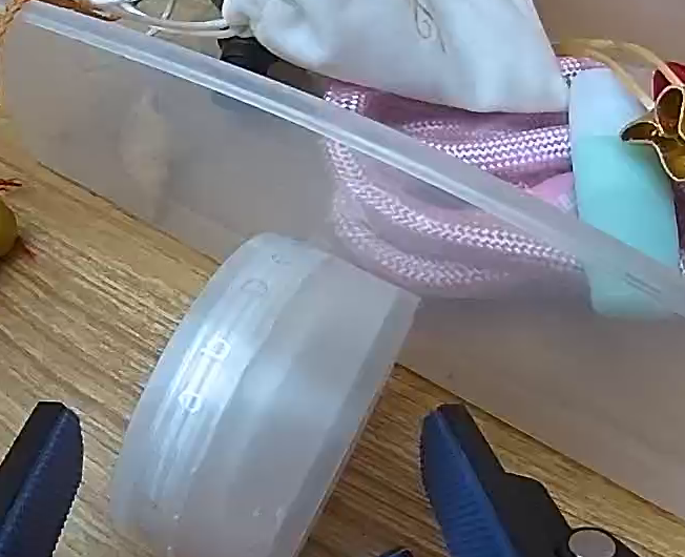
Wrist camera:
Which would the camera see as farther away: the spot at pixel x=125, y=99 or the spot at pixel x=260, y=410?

The spot at pixel x=125, y=99

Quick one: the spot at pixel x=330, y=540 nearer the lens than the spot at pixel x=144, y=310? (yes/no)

Yes

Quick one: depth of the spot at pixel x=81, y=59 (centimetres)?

Approx. 12.4cm

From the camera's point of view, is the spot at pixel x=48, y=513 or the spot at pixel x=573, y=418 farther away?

The spot at pixel x=573, y=418

